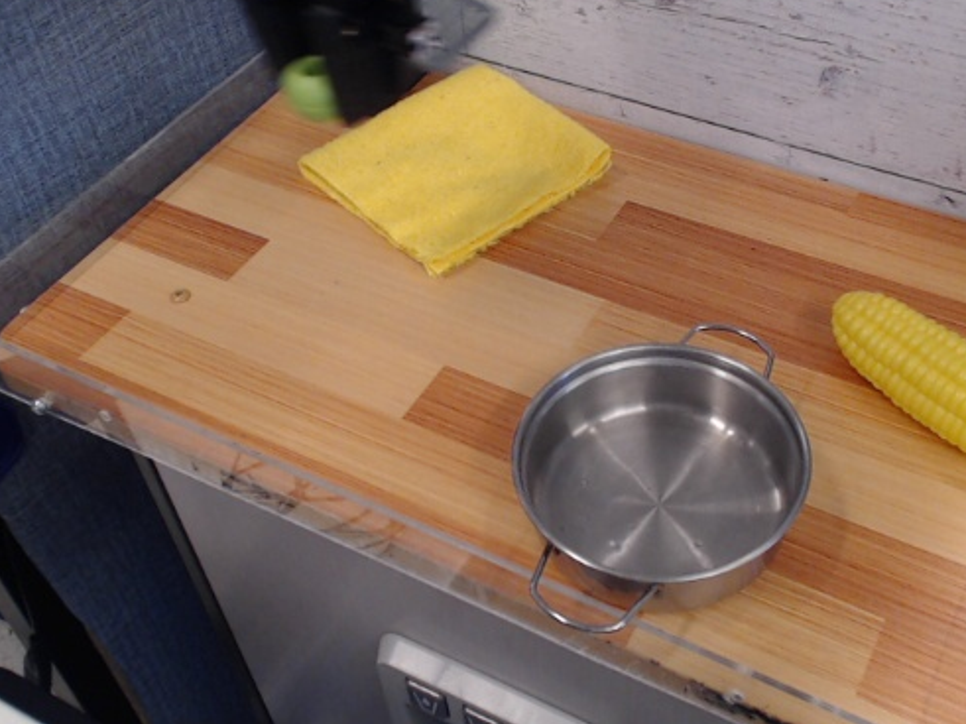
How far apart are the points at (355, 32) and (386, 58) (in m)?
0.030
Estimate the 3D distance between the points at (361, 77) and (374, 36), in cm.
1.6
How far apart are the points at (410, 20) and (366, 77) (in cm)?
4.3
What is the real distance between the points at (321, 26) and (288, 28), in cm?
3.7
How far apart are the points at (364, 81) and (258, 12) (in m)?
0.046
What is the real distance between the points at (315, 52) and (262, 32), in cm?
2.3
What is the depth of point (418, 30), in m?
0.376
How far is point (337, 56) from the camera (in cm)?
39.3
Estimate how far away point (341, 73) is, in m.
0.399
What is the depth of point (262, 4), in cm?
40.5
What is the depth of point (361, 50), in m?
0.389
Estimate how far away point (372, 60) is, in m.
0.409
